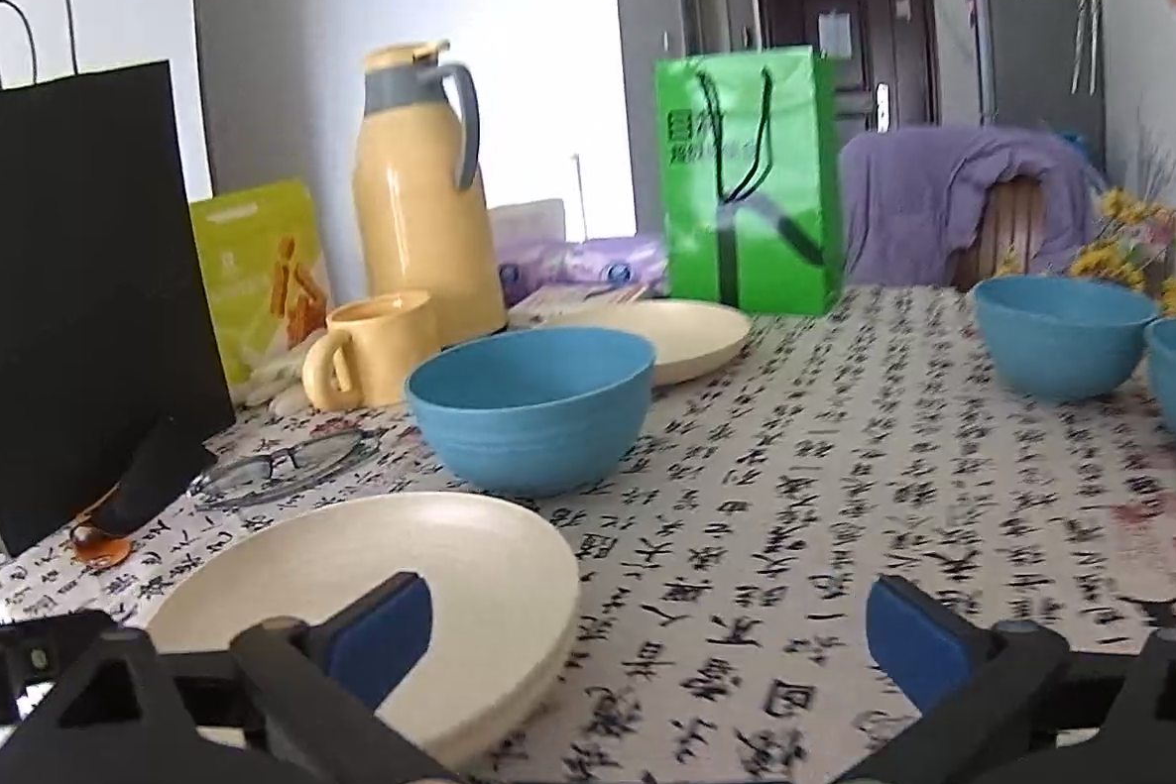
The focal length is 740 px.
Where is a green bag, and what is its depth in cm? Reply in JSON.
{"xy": [751, 192], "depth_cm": 74.2}
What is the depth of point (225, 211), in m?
0.622
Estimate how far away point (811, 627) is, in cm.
30.7
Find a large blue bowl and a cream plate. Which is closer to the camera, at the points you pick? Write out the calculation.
Large blue bowl: at (536, 411), depth ≈ 37.5 cm
Cream plate: at (498, 568), depth ≈ 33.6 cm
Depths: 33.6 < 37.5
Closer to the camera: cream plate
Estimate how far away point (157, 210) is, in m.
0.497
